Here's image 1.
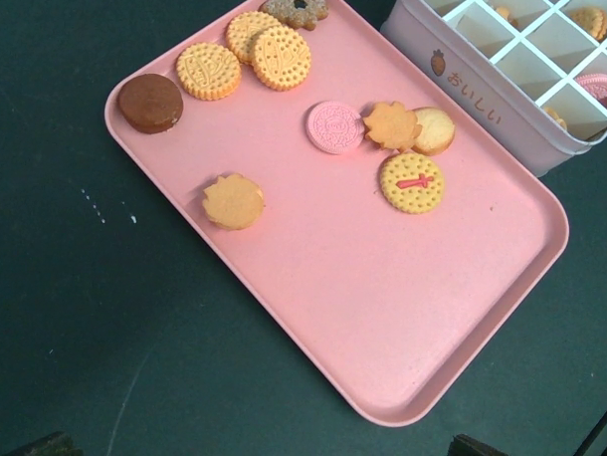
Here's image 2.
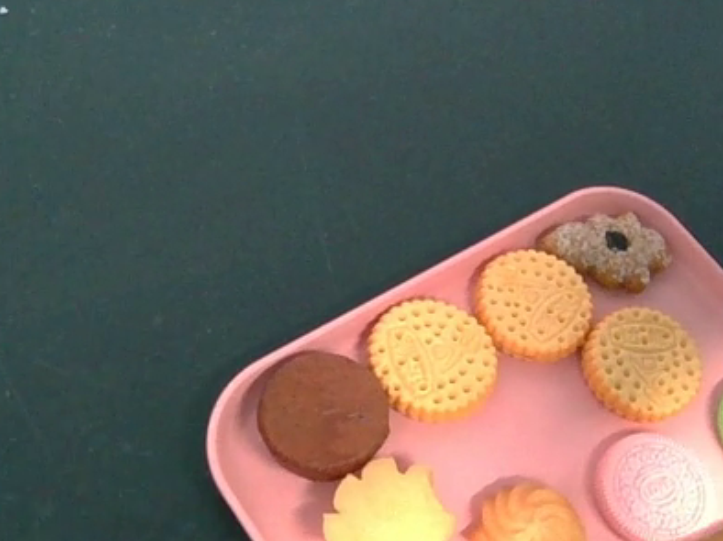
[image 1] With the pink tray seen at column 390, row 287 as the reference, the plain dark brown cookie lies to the left in the picture.
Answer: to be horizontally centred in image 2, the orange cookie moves left.
